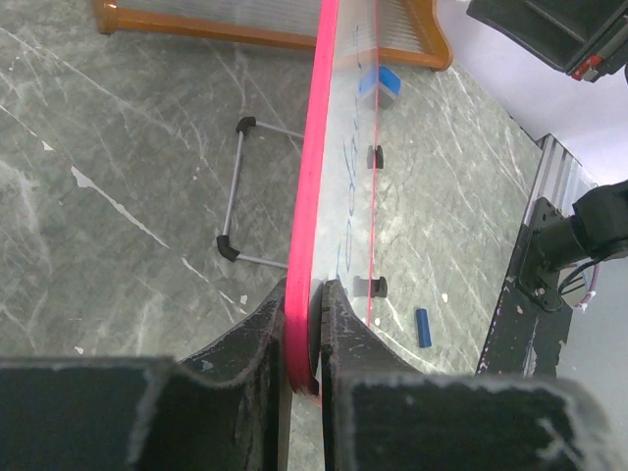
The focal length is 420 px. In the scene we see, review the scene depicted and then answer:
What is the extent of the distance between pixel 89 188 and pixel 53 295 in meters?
0.09

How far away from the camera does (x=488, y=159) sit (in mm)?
644

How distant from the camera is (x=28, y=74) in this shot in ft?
1.16

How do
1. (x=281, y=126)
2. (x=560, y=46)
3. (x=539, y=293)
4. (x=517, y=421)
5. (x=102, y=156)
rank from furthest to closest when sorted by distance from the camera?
(x=539, y=293) > (x=281, y=126) > (x=102, y=156) > (x=560, y=46) > (x=517, y=421)

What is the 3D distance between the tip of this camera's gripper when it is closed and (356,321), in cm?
4.6

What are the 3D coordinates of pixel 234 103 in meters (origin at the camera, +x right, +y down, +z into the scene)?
(-0.083, -0.138, 0.445)

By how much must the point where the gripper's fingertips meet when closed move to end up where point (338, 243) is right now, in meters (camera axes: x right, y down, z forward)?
(0.011, -0.015, 0.013)

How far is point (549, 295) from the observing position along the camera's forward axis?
566mm

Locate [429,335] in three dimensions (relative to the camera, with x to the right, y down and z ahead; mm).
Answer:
(123, 106, 445)

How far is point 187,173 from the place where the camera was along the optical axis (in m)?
0.39

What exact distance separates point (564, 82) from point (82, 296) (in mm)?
791

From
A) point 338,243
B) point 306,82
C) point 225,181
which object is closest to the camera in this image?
point 338,243

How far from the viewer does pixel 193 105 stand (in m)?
0.42

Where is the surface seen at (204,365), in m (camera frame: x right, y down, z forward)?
(-0.020, 0.024, 0.078)

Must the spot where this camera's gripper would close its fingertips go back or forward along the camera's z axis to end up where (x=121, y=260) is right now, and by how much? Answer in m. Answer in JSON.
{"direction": "forward", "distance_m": 0.183}

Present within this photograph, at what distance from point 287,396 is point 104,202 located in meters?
0.28

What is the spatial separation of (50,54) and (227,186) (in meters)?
0.19

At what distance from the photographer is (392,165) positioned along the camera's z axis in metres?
0.53

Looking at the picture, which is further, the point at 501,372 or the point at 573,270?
the point at 573,270

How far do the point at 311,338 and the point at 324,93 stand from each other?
0.08 meters

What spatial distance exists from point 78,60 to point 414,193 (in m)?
0.38

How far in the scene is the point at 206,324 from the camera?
0.34m

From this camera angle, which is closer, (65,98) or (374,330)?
(65,98)

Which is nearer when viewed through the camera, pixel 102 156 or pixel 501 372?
pixel 102 156

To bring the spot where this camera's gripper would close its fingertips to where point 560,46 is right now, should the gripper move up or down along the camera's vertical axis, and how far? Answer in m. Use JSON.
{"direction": "up", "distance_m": 0.148}

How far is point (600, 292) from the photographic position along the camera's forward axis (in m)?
0.65

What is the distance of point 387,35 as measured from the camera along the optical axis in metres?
0.63
